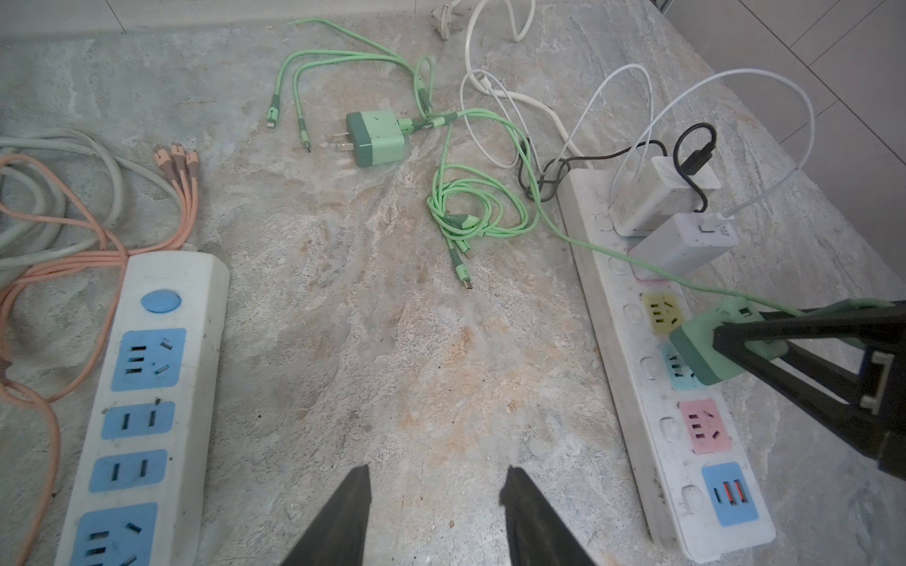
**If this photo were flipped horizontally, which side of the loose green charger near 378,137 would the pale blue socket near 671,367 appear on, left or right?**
left

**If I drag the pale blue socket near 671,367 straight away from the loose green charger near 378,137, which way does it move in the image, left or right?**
right

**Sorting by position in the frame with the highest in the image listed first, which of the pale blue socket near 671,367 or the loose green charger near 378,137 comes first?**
the loose green charger

